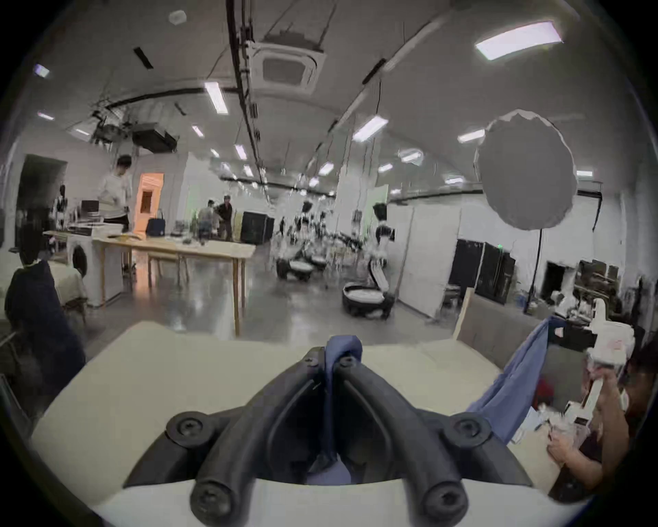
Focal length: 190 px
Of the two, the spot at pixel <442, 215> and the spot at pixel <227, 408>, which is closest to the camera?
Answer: the spot at pixel <227, 408>
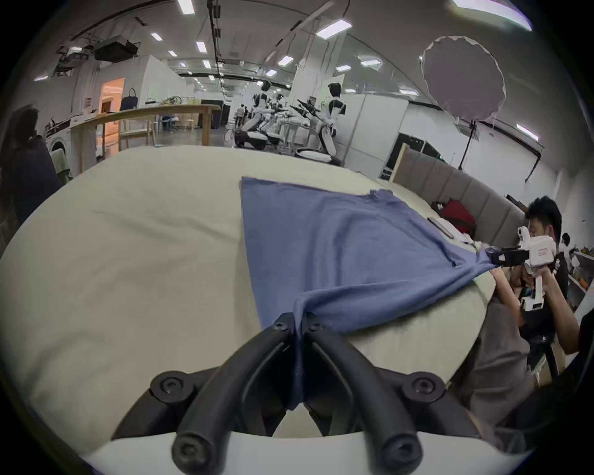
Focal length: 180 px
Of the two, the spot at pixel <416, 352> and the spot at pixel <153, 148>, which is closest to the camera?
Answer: the spot at pixel <416, 352>
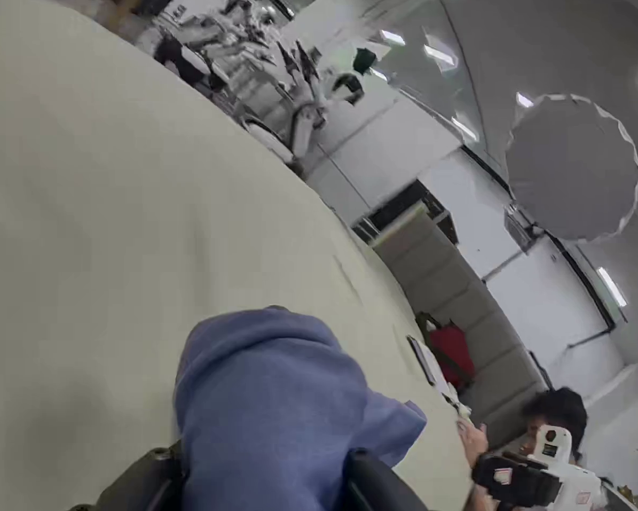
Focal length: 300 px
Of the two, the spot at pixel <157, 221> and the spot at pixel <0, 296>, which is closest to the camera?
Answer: the spot at pixel <0, 296>
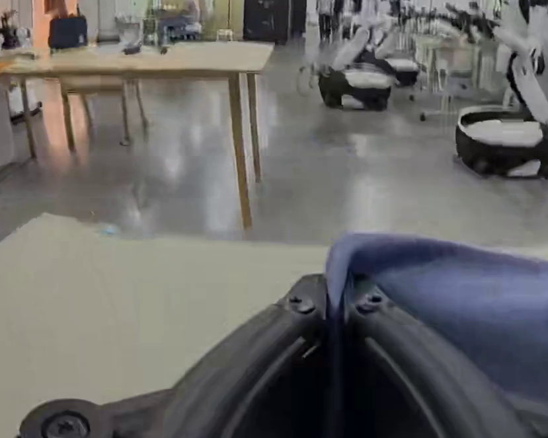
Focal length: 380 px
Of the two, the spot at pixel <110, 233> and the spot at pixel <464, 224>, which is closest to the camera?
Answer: the spot at pixel <110, 233>
